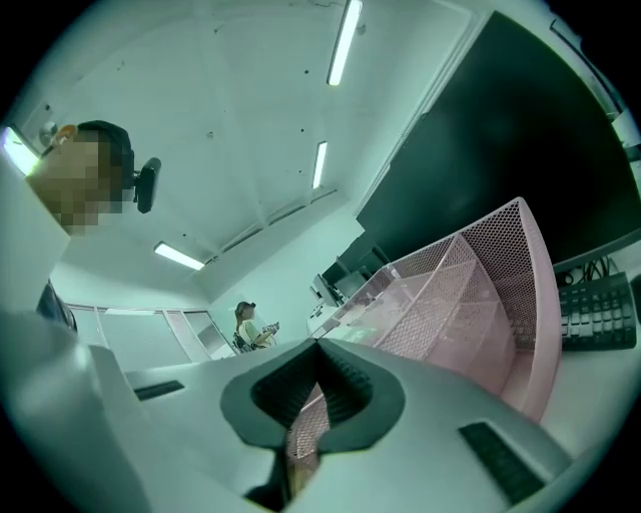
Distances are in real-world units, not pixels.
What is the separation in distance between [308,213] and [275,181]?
131.6 centimetres

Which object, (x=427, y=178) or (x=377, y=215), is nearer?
(x=427, y=178)

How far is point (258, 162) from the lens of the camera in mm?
2298

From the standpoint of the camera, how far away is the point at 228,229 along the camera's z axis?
313.1 centimetres

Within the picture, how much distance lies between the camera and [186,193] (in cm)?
178.2

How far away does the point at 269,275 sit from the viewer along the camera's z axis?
11.159 feet

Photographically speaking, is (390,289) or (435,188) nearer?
(435,188)

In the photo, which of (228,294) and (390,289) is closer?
(390,289)

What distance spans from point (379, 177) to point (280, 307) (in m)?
3.583

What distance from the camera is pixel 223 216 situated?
273.2 cm

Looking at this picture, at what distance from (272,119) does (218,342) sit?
4131 mm

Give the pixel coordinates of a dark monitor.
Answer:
(522, 129)

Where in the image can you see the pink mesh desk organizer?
(472, 291)

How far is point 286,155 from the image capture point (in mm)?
2559

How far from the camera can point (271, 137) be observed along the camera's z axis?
2.024 metres

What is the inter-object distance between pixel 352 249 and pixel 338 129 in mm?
2808

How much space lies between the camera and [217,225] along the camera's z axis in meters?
2.796

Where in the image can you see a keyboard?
(596, 311)

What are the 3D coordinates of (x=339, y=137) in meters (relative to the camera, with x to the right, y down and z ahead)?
(0.370, -2.555, 2.706)

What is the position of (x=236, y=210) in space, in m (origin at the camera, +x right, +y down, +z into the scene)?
(-1.784, -0.995, 2.872)
